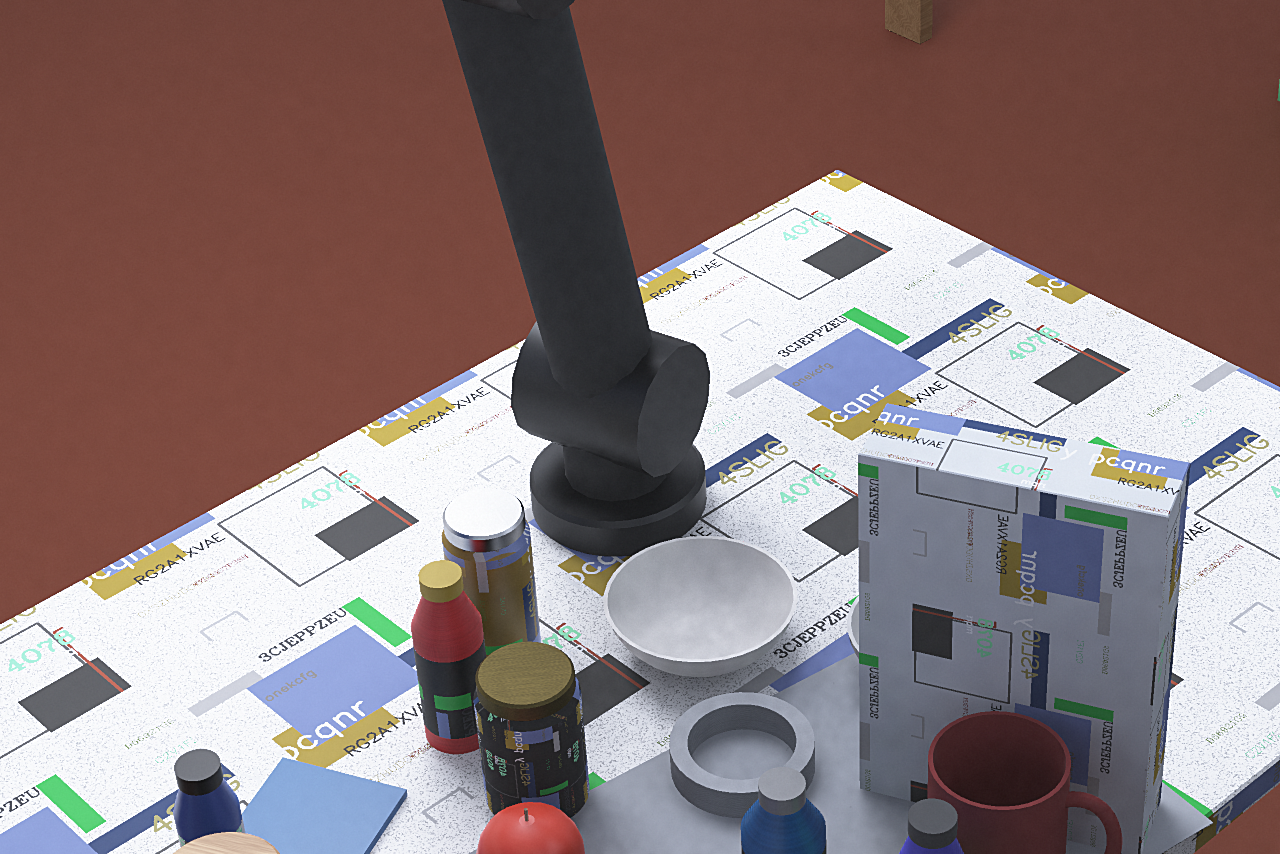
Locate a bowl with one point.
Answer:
(700, 604)

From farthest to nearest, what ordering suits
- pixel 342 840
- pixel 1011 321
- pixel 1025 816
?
pixel 1011 321
pixel 342 840
pixel 1025 816

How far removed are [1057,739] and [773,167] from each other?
8.887 ft

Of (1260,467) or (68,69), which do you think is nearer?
(1260,467)

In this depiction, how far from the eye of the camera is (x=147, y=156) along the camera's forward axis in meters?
4.47

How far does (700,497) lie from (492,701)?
14.49 inches

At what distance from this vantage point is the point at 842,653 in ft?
6.37

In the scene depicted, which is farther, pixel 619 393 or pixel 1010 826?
pixel 619 393

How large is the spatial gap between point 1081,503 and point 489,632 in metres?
0.50

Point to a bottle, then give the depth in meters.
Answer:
(447, 657), 1.821 meters

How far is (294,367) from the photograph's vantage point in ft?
12.92

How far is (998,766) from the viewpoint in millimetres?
1742

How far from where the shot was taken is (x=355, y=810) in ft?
5.99

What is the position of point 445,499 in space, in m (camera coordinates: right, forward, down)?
(-0.156, 2.114, 0.058)

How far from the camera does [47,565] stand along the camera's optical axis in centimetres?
359.0

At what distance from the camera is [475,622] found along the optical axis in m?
1.82

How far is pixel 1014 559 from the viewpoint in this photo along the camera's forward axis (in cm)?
165.1

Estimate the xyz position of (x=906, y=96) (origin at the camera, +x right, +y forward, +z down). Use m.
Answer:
(0.454, 4.491, -0.563)

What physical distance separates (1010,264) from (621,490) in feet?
1.64
